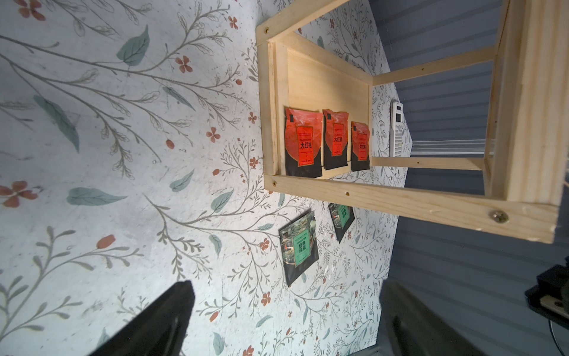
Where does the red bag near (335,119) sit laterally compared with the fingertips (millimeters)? 82 mm right.
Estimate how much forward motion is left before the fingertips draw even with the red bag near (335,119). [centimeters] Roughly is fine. Approx. 26 cm.
